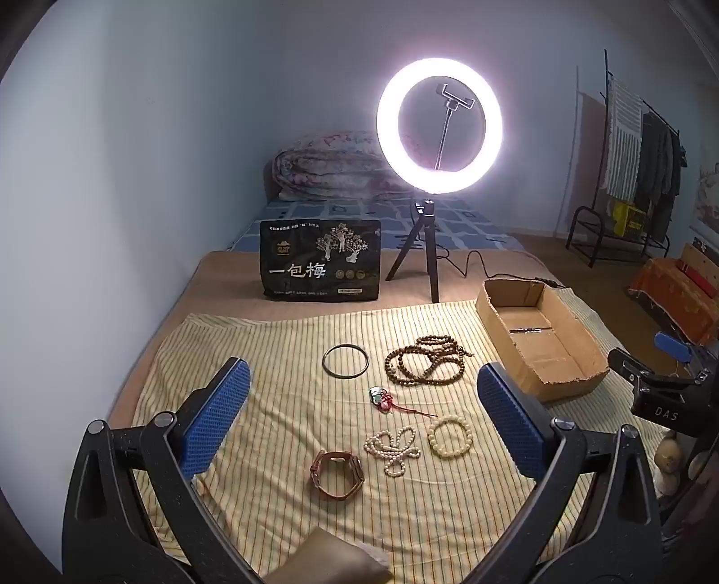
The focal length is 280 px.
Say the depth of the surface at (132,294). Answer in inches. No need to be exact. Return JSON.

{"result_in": 14}

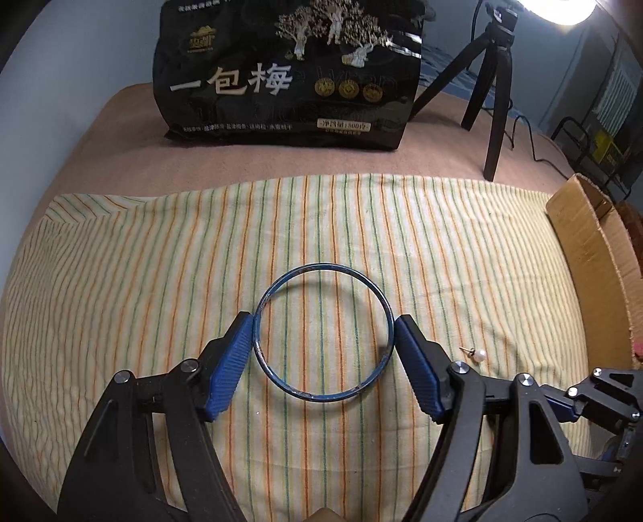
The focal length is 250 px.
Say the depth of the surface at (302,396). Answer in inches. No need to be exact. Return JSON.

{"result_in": 4}

